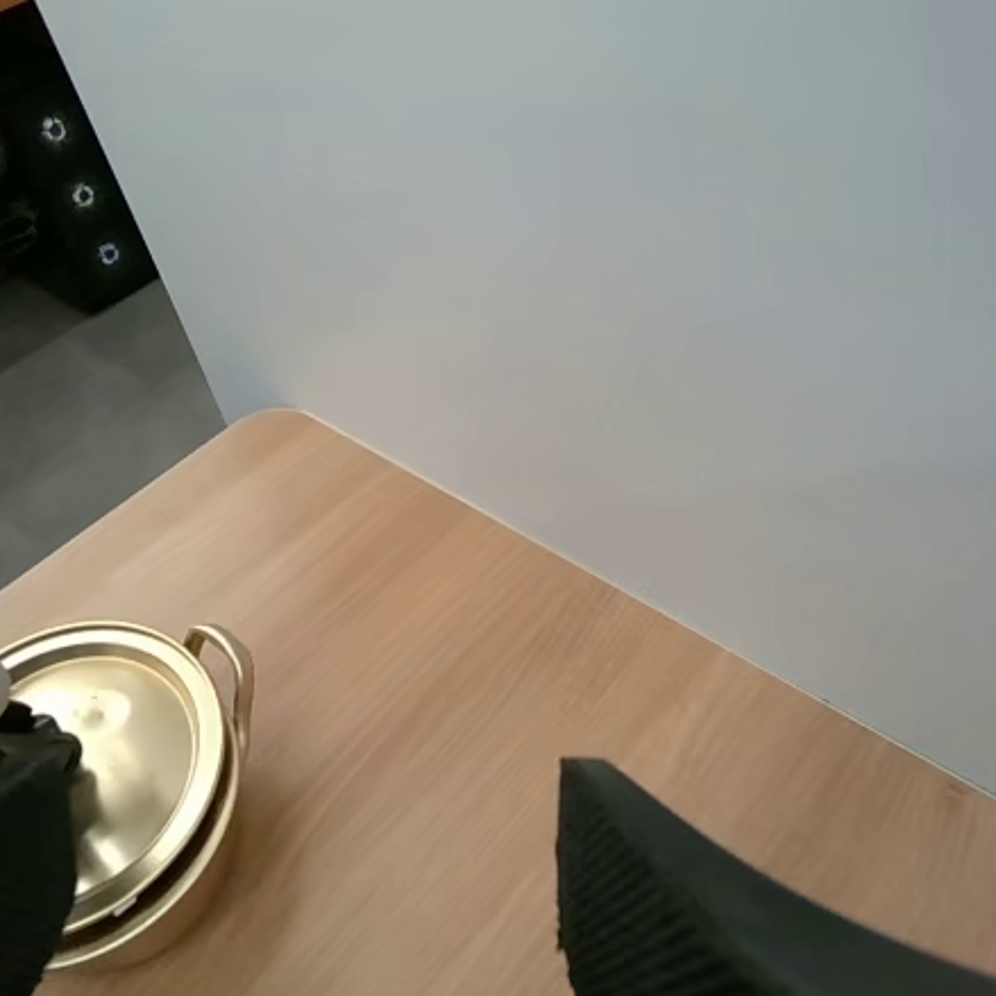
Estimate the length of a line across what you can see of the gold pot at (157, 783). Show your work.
True size ≈ 16.7 cm
Opposite edges: (120, 624), (171, 939)
Size in pixels = √((171 - 120)² + (939 - 624)²) = 319 px
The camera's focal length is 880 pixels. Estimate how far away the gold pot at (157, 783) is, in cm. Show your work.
Depth = focal length · true size / size in pixels = 880 · 16.7 / 319 = 46.1 cm
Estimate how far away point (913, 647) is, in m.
0.41
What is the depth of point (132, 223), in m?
2.35
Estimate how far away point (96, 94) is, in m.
0.62
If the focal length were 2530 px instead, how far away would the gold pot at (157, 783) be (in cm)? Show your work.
Depth = focal length · true size / size in pixels = 2530 · 16.7 / 319 = 132.4 cm
